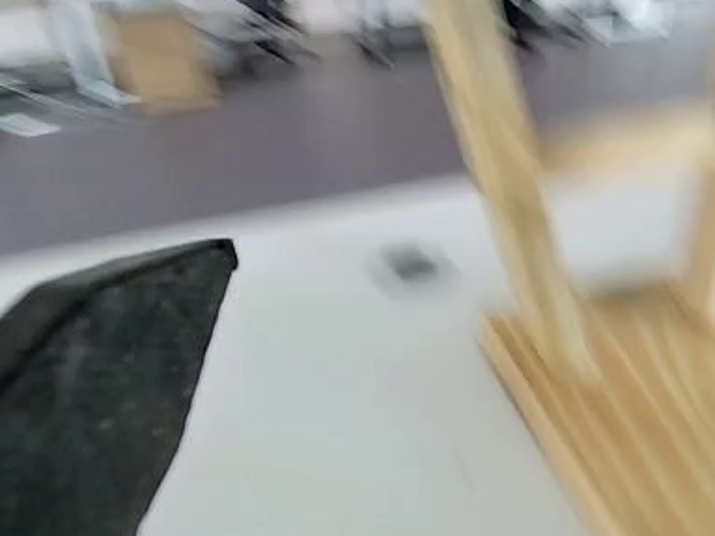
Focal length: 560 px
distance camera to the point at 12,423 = 6.0 cm
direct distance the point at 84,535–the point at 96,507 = 0.3 cm
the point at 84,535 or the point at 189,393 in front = the point at 84,535
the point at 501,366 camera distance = 32.0 cm
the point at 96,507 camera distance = 7.2 cm
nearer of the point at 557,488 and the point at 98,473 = the point at 98,473
